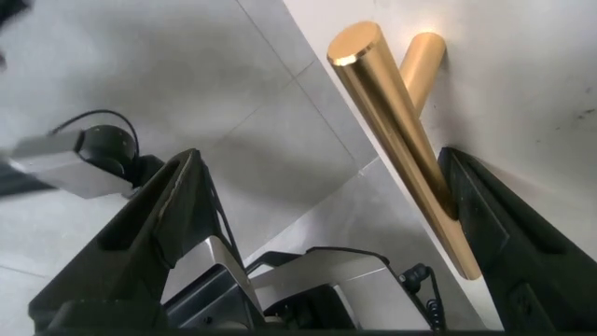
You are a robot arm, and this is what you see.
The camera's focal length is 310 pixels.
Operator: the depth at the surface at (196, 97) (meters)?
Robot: 0.63
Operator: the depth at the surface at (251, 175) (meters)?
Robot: 0.81
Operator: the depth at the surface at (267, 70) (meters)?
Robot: 0.63
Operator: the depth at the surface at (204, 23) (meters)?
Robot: 0.54
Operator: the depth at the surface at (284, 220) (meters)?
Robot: 0.98
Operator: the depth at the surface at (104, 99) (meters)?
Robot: 0.59
